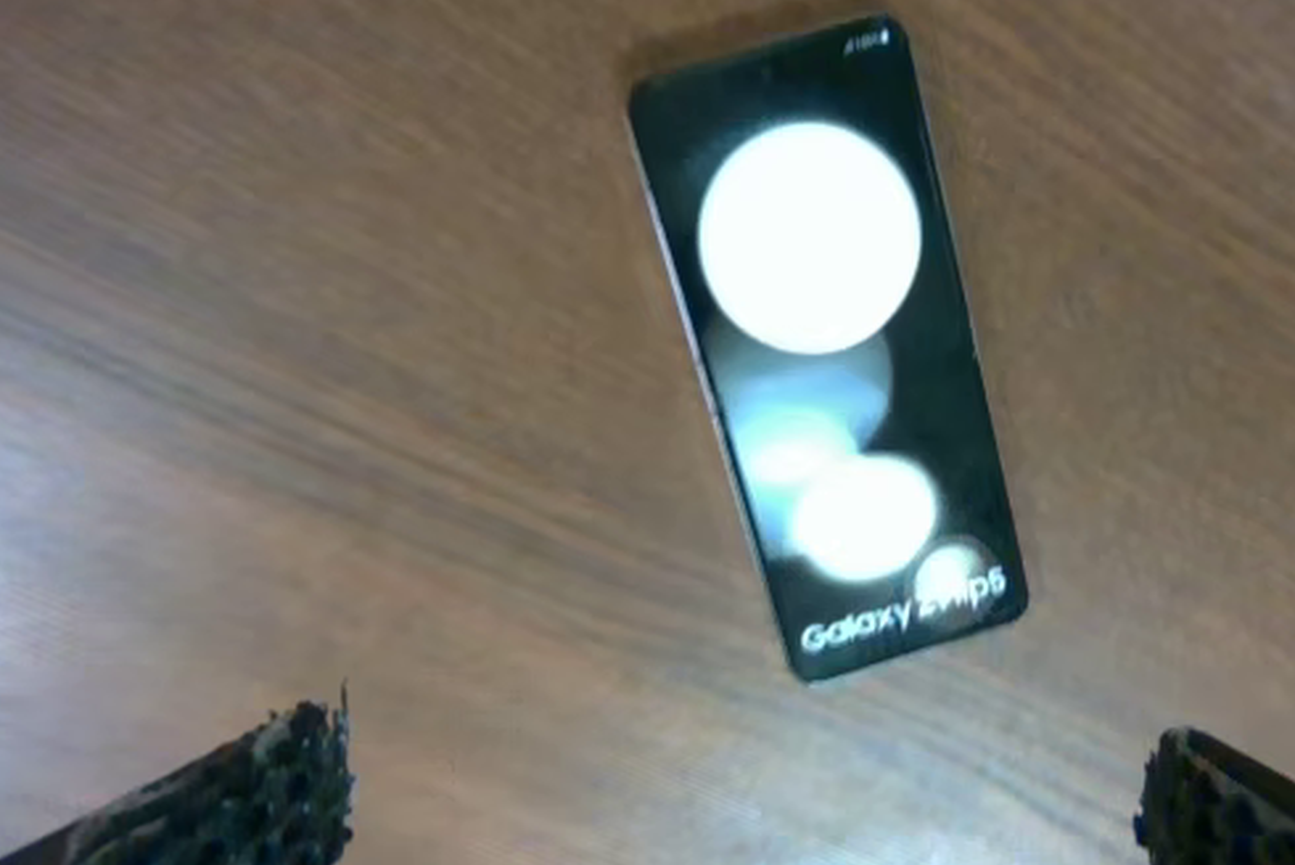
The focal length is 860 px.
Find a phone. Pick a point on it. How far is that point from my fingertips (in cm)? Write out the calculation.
Where the fingertips would meet: pixel (755, 771), depth ~ 9.5 cm
Phone: pixel (780, 136), depth ~ 22.6 cm
Ahead = object depth - fingertip depth = 22.6 - 9.5 = 13.1 cm
Right of the fingertips ~ 0.5 cm
Down from the fingertips ~ -12.1 cm
Total distance = sqrt(ahead**2 + right**2 + down**2) = sqrt(13.1**2 + 0.5**2 + (-12.1)**2) = 17.8 cm
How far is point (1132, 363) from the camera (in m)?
0.258
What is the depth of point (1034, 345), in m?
0.254
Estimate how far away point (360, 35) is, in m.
0.217
